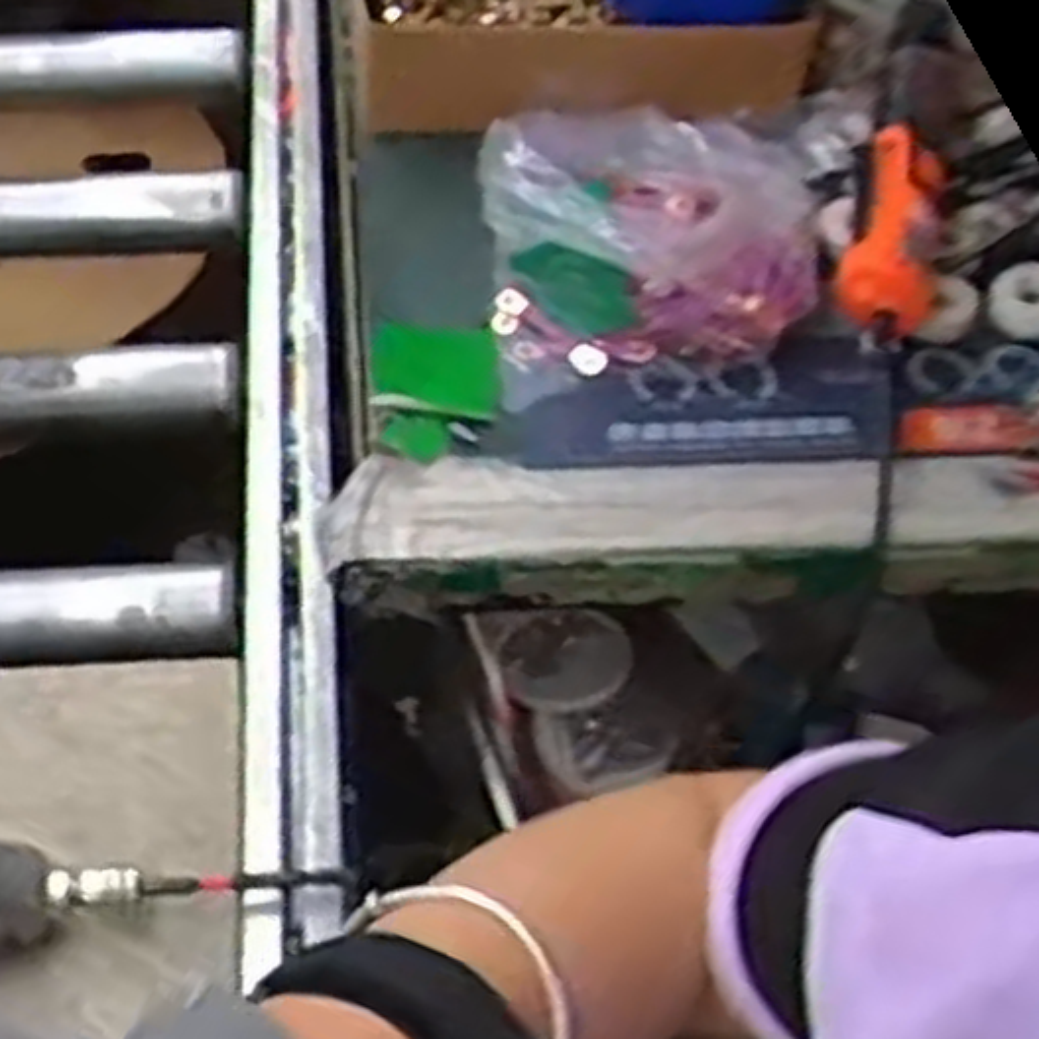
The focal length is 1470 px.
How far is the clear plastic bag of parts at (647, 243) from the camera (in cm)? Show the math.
Edges: (493, 241), (818, 243)
True size across the line of sight ~ 16.6 cm
Size in pixels = sqrt((818 - 493)**2 + (243 - 241)**2) = 325 px
Distance from the camera = focal length * true size / size in pixels = 1470 * 16.6 / 325 = 75.1 cm
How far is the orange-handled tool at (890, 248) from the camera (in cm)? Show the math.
Edges: (914, 132), (873, 339)
True size across the line of sight ~ 10.6 cm
Size in pixels = sqrt((914 - 873)**2 + (339 - 132)**2) = 211 px
Distance from the camera = focal length * true size / size in pixels = 1470 * 10.6 / 211 = 73.8 cm
